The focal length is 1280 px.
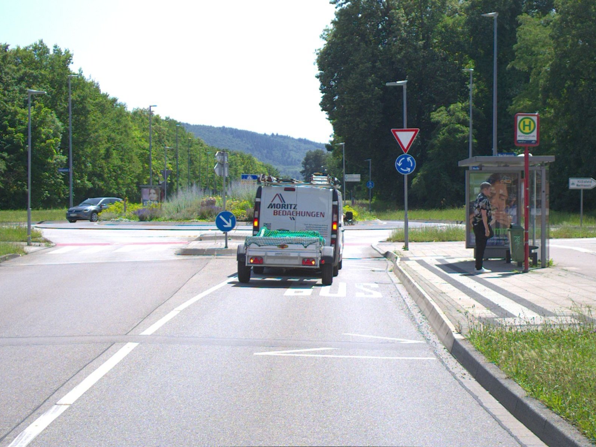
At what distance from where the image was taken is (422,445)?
8.10 meters

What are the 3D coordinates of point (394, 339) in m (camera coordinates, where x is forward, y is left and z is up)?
(15.15, -1.14, -1.37)

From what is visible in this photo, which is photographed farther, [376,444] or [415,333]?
[415,333]

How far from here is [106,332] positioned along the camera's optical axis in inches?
596

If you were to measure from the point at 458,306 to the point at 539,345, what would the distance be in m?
5.79

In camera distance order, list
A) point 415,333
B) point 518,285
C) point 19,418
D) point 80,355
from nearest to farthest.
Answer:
point 19,418 < point 80,355 < point 415,333 < point 518,285

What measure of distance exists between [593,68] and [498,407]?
68.7 metres

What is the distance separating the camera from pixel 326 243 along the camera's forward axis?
907 inches

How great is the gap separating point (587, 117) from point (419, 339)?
6539 centimetres

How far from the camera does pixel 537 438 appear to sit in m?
8.54

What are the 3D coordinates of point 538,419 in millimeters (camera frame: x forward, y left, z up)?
(8600, -1623, -1314)

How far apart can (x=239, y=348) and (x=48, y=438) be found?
217 inches

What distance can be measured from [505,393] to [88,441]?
346 cm

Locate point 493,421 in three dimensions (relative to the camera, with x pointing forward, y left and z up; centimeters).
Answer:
(923, -141, -142)

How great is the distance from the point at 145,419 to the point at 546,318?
7.83 meters

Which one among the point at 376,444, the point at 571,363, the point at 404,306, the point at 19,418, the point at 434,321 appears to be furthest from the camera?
the point at 404,306

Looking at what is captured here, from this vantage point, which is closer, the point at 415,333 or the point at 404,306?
the point at 415,333

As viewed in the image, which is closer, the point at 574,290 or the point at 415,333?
the point at 415,333

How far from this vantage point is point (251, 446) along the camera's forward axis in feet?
26.3

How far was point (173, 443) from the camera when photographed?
8231mm

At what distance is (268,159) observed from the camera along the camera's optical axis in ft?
262

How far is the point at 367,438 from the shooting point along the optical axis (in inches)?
328

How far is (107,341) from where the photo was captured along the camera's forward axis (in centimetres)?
1413
